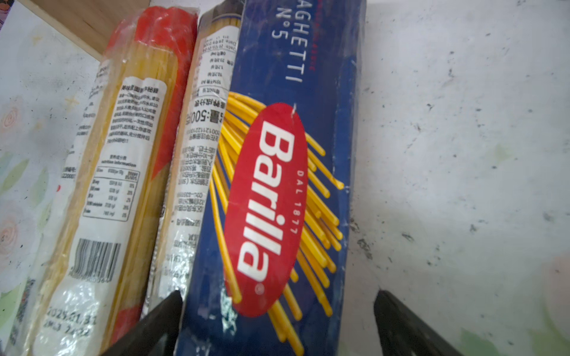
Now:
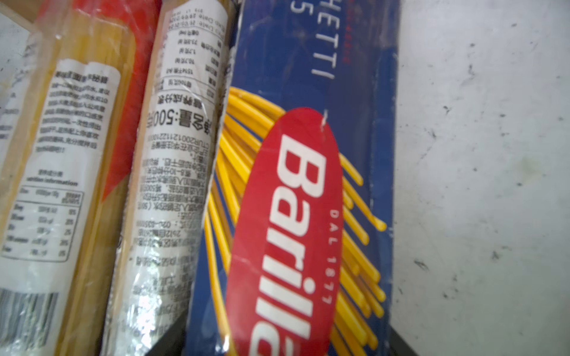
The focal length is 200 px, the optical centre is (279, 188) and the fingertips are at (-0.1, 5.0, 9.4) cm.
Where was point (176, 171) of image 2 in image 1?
[207, 155]
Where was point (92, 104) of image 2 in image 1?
[147, 108]
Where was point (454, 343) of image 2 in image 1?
[437, 303]
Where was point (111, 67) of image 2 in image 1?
[160, 81]
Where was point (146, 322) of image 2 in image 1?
[183, 266]
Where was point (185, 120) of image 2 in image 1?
[214, 117]
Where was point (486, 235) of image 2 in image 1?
[465, 211]
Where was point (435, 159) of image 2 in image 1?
[419, 148]
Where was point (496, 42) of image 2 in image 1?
[472, 49]
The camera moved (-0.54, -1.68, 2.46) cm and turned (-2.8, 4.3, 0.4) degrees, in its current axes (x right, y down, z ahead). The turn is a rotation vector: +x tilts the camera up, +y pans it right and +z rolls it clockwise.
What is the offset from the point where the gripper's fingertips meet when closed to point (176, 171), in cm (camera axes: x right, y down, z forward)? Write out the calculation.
In image 1: (207, 155)
Lens distortion: small
With the camera's turn undone = (207, 155) rotated by (2.8, -4.3, -0.4) degrees = (188, 144)
Shift in y = 144 − 171 = -27 px
Pixels from centre = 144 − 188 = -44 px
Depth = (focal length × move down − pixels from centre × move ahead) / shift = (200 × (-1.68) − (-44) × 2.46) / (-27) = (-336 − (-108.24)) / (-27) = -227.76 / (-27) = 8.4 cm
Right of the camera = (x − centre x) × depth / focal length = (176 − 279) × 8.4 / 200 = -4.3 cm
Down from the camera = (y − centre y) × depth / focal length = (171 − 188) × 8.4 / 200 = -0.7 cm
Offset = (right, down, depth) − fingertips = (-4.3, -0.7, 8.4) − (-0.1, 5.0, 9.4) = (-4.2, -5.7, -1.0) cm
Between the fingers? no
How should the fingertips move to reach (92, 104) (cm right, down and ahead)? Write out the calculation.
In image 1: (147, 108)
Lens distortion: small
With the camera's turn undone = (147, 108) rotated by (2.8, -4.3, -0.4) degrees = (120, 93)
Shift in x = 120 − 92 = 28 px
Pixels from centre = 120 − 279 = -159 px
Depth = (focal length × move right − pixels from centre × move ahead) / shift = (200 × (-0.54) − (-159) × 2.46) / 28 = (-108 − (-391.14)) / 28 = 283.14 / 28 = 10.1 cm
Right of the camera ≈ -9.5 cm
Down from the camera ≈ -4.0 cm
Offset = (right, down, depth) − fingertips = (-9.5, -4.0, 10.1) − (-0.1, 5.0, 9.4) = (-9.4, -9.0, 0.7) cm
Between the fingers? no
